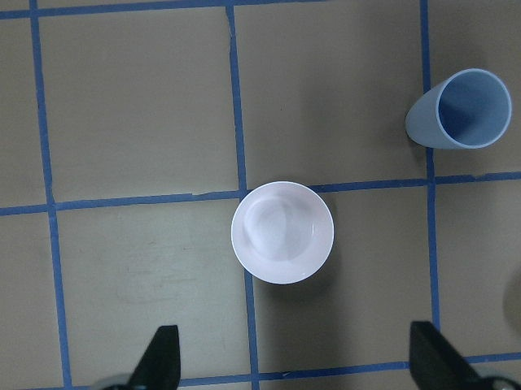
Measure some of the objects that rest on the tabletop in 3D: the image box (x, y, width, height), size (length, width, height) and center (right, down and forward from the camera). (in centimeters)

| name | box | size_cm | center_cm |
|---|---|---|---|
| blue cup | [405, 69, 107, 80] | [7.9, 7.8, 10.9] | [21.2, -9.0, 42.6] |
| white plate | [231, 181, 103, 103] | [11.8, 11.7, 3.9] | [2.5, 4.4, 46.3] |

